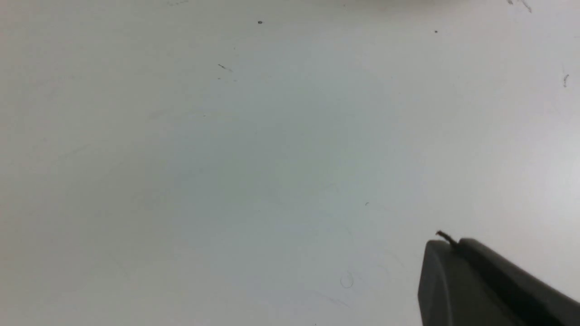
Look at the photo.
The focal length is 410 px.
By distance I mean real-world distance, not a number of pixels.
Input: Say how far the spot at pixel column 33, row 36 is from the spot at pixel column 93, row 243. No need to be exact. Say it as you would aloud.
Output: Twenty centimetres
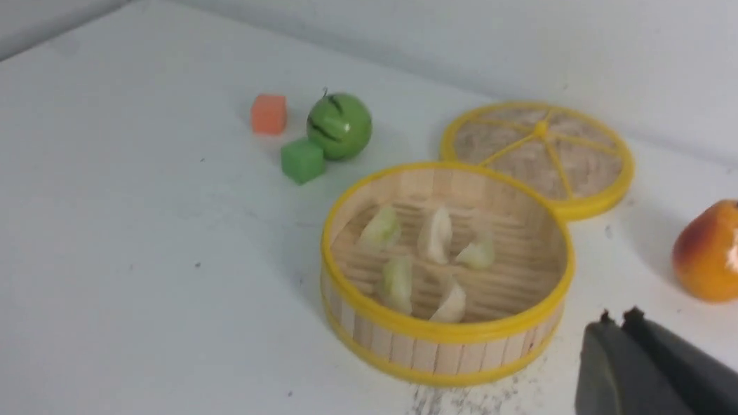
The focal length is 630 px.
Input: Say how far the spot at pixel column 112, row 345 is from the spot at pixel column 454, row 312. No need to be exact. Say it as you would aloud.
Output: Twenty-nine centimetres
